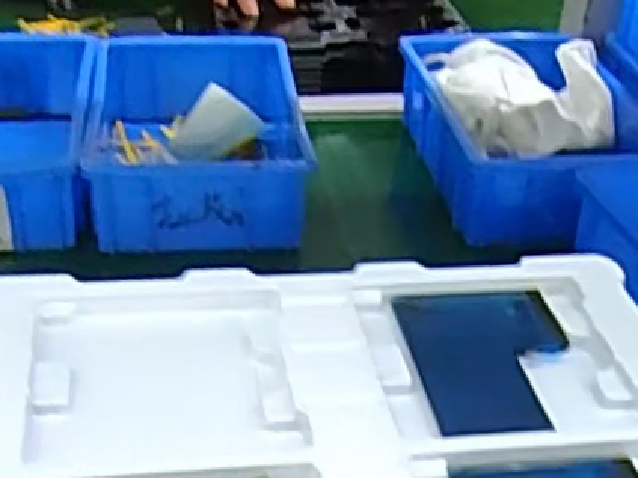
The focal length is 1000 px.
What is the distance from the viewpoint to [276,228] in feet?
1.984

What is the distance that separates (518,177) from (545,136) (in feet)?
0.124

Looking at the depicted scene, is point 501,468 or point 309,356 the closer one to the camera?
point 501,468

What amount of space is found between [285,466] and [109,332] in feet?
0.330

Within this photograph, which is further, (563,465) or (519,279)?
(519,279)

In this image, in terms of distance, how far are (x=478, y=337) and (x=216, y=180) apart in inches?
8.69

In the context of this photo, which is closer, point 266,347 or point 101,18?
point 266,347

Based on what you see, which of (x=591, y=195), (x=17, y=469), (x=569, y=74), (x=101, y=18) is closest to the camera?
(x=17, y=469)

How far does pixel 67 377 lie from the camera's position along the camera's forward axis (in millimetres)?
382

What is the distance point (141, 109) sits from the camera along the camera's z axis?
74.4 cm

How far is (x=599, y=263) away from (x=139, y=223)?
0.877 feet

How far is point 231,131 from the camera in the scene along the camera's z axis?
0.672 m

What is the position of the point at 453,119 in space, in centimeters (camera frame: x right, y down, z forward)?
(8.5, -7.6, 64.1)

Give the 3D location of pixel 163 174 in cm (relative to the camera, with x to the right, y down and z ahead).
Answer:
(-9.0, -3.8, 57.6)

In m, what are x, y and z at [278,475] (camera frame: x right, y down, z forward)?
(-0.014, 0.082, 0.347)

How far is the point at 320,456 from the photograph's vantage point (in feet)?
1.138

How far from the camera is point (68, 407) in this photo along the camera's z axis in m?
0.371

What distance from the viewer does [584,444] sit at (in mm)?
371

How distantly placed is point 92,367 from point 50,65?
40.2 centimetres

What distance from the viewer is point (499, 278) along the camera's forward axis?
17.86 inches

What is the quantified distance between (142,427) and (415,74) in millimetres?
413

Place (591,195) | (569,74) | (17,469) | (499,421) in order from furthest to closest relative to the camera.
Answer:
(569,74)
(591,195)
(499,421)
(17,469)

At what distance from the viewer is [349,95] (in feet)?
2.572
